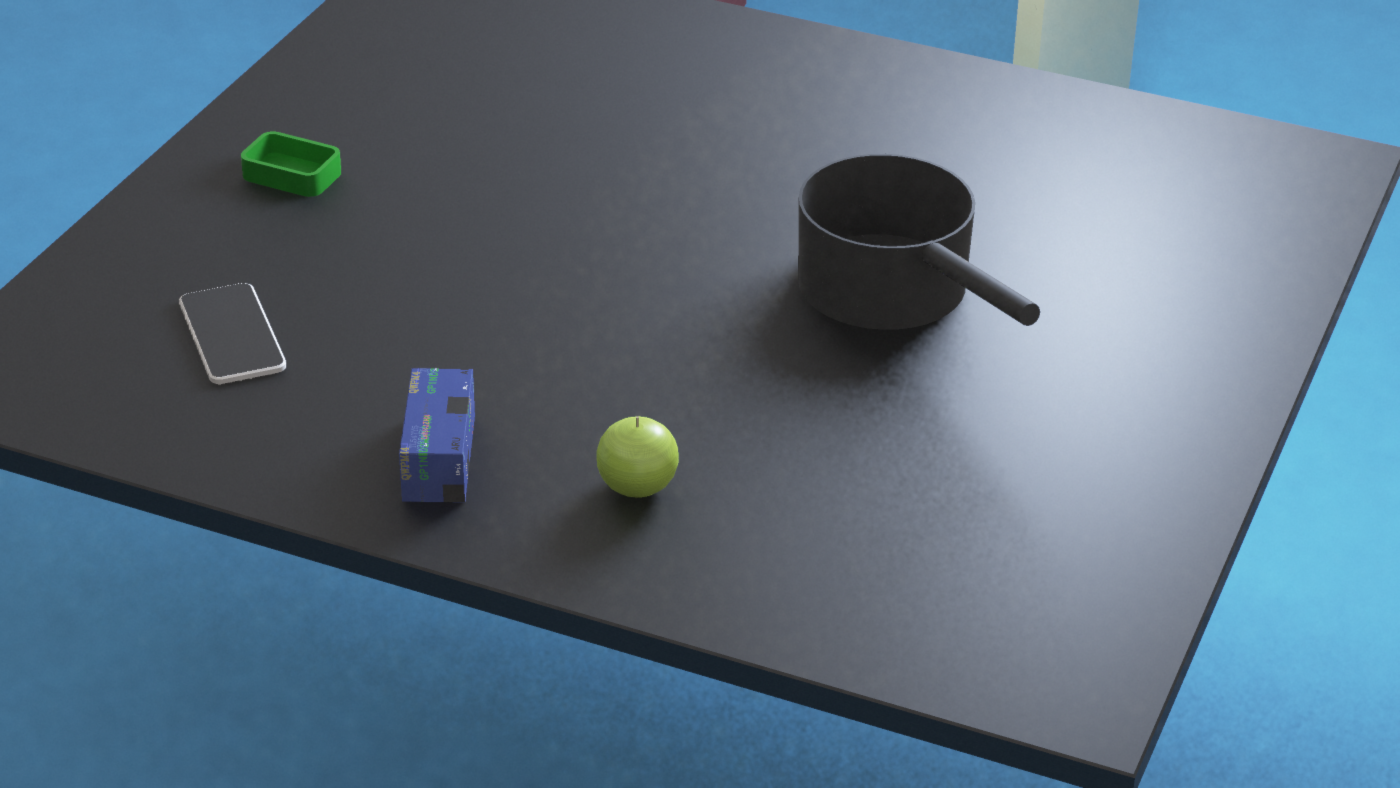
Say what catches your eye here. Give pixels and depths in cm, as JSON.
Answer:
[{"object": "phone", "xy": [232, 333], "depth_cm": 267.4}, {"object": "tray", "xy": [291, 164], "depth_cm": 293.1}]

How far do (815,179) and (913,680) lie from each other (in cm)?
63.8

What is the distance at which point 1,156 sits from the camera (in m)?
4.234

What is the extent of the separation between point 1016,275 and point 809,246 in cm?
22.5

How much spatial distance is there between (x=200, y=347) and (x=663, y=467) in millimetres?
492

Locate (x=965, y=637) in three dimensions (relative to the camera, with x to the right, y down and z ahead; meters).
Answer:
(0.221, 0.202, 2.347)

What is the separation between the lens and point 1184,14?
182.58 inches

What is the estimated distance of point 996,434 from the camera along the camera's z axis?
2574mm

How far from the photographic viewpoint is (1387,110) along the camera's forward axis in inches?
173.01

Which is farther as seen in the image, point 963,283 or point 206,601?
point 206,601

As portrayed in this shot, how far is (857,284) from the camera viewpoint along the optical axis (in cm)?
268.1

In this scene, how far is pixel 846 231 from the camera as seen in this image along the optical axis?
9.269 ft

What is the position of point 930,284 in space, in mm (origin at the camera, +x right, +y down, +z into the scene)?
(219, -104, 2687)

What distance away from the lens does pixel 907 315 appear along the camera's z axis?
8.858 ft

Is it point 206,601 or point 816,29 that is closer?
point 816,29

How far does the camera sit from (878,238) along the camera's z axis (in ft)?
9.282

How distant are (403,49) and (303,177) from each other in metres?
0.317

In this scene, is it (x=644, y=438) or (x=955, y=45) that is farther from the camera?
(x=955, y=45)
